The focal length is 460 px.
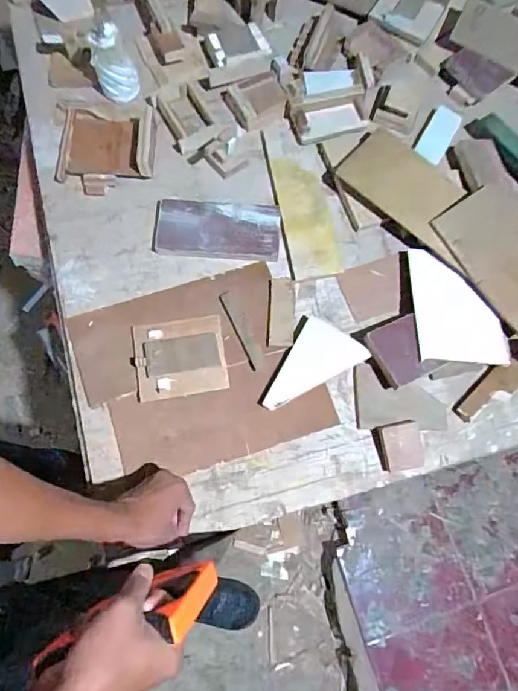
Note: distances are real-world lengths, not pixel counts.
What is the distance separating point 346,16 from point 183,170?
0.443 m

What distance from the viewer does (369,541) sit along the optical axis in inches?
46.83

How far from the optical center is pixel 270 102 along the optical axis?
0.785m

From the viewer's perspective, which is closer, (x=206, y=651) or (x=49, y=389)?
(x=206, y=651)

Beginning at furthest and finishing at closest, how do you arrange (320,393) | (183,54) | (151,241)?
1. (183,54)
2. (151,241)
3. (320,393)

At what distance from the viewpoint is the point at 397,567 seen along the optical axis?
117.5 cm

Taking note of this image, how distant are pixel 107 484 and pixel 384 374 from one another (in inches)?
16.73

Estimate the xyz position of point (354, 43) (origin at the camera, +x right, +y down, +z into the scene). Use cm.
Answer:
(17.5, -55.3, 83.3)

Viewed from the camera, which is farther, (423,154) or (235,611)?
(235,611)

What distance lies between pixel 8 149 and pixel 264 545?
1.632 meters

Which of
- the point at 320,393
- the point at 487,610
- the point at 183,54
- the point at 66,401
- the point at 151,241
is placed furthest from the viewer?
the point at 66,401

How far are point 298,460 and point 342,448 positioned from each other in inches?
2.64

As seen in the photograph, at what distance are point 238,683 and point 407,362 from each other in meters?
1.031

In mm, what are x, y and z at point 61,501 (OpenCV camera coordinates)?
(-187, 147, 430)

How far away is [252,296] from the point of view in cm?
71.0

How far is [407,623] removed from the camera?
3.725 feet

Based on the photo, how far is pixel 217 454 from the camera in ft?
2.114

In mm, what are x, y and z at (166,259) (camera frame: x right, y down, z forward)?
(-148, -138, 730)

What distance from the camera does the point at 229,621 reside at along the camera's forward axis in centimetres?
118.3

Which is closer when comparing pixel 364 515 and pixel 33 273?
pixel 33 273

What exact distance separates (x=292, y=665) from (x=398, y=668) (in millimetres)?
269

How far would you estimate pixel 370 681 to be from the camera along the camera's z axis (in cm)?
111.1

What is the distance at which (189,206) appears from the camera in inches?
29.05
